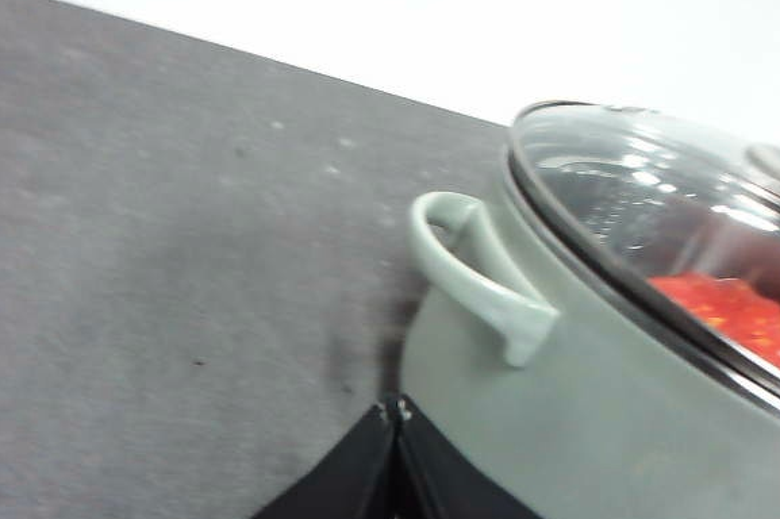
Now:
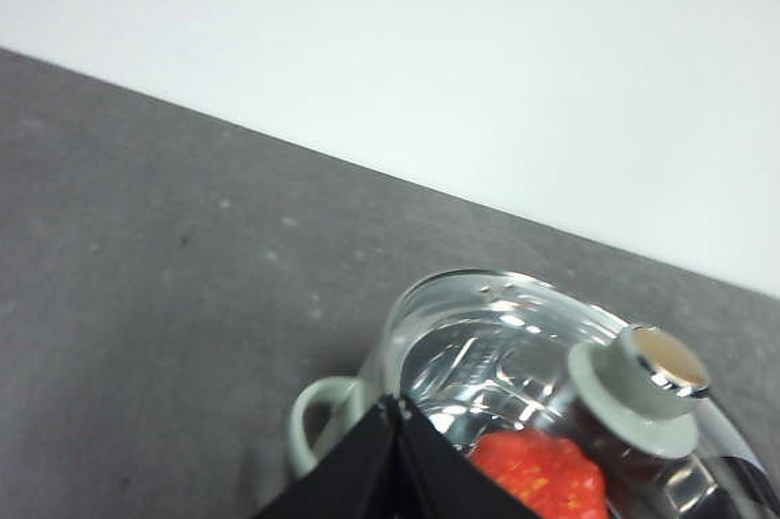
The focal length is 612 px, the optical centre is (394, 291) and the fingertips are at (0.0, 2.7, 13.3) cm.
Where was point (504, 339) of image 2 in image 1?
[631, 201]
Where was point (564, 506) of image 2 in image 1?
[753, 342]
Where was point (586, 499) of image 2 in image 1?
[776, 337]
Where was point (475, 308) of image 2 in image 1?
[595, 159]
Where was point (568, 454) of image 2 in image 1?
[742, 292]
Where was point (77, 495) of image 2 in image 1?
[145, 373]
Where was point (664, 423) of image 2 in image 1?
out of view
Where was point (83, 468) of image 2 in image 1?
[149, 347]
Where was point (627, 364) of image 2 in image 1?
out of view
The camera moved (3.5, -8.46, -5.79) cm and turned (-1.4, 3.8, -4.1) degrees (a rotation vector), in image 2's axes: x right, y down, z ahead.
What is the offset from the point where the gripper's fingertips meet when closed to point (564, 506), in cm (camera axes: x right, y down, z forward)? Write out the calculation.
Match in image 1: (753, 342)
Lens distortion: small
Corrected for the turn = (753, 342) rotated by (1.4, -3.8, 4.1) degrees = (696, 349)
Shift in y = 349 - 506 = -157 px
Pixels from centre = 349 - 291 = 58 px
Depth = (focal length * move down - pixels from centre * move ahead) / shift = (612 * (-8.46) - 58 * (-5.79)) / (-157) = (-5177.52 - (-335.82)) / (-157) = -4841.7 / (-157) = 30.8 cm
Right of the camera = (x - centre x) * depth / focal length = (564 - 394) * 30.8 / 612 = 8.6 cm
Down from the camera = (y - centre y) * depth / focal length = (506 - 291) * 30.8 / 612 = 10.8 cm
From the fingertips = (right, down, depth) - fingertips = (8.6, 10.8, 30.8) - (0.0, 2.7, 13.3) = (8.6, 8.1, 17.5) cm
Would closing now pinch that exact spot? no
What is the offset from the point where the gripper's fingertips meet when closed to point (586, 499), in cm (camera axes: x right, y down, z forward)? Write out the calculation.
Match in image 1: (776, 337)
Lens distortion: small
Corrected for the turn = (776, 337) rotated by (1.4, -3.8, 4.1) degrees = (718, 345)
Shift in y = 345 - 499 = -154 px
Pixels from centre = 345 - 291 = 54 px
Depth = (focal length * move down - pixels from centre * move ahead) / shift = (612 * (-8.46) - 54 * (-5.79)) / (-154) = (-5177.52 - (-312.66)) / (-154) = -4864.86 / (-154) = 31.6 cm
Right of the camera = (x - centre x) * depth / focal length = (586 - 394) * 31.6 / 612 = 9.9 cm
Down from the camera = (y - centre y) * depth / focal length = (499 - 291) * 31.6 / 612 = 10.7 cm
From the fingertips = (right, down, depth) - fingertips = (9.9, 10.7, 31.6) - (0.0, 2.7, 13.3) = (9.9, 8.0, 18.3) cm
Would closing now pinch that exact spot? no
